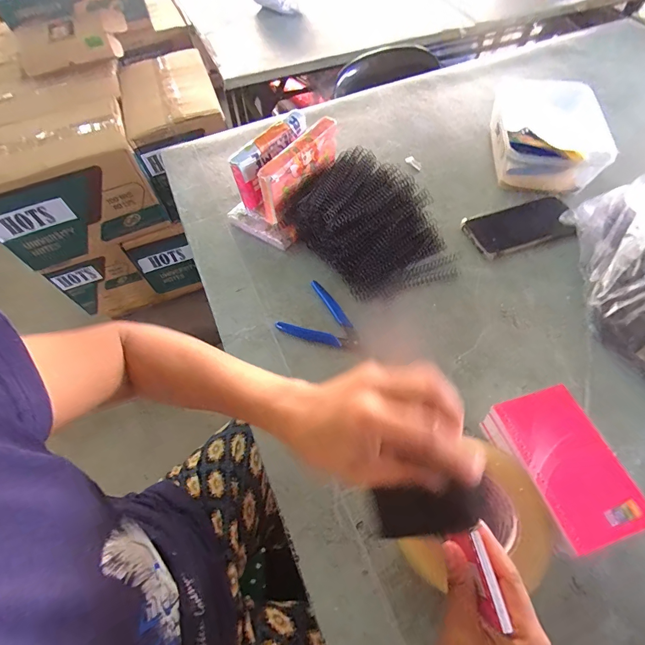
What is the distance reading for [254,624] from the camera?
427mm

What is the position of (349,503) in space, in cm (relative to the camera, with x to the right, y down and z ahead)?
(2.8, 18.8, 36.5)

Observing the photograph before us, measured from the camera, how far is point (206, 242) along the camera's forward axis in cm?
57.8

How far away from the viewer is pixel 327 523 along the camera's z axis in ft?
1.170

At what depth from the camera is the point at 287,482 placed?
37.9cm

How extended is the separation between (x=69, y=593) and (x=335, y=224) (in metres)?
0.439

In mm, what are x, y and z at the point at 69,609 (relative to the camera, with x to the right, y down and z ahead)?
(-146, 166, 204)

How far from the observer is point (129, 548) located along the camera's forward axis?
0.260 m

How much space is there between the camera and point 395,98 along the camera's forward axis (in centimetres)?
76.4

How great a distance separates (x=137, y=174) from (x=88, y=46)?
65.8 cm

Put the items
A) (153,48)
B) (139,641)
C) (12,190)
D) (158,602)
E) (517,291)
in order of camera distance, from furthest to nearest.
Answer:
(153,48), (12,190), (517,291), (158,602), (139,641)

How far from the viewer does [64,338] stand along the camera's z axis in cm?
29.7

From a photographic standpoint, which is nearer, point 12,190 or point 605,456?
point 605,456

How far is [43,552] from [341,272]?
0.405 metres

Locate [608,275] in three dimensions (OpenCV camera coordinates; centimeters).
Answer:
(37.2, -6.1, 45.8)

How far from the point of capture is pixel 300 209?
494 mm

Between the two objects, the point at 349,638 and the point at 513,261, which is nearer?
the point at 349,638

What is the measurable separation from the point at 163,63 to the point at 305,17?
0.598m

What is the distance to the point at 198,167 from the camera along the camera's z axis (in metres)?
0.700

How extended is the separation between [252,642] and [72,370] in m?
0.376

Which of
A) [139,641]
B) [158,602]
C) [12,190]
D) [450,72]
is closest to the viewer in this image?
[139,641]

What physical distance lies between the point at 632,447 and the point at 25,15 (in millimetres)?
2478
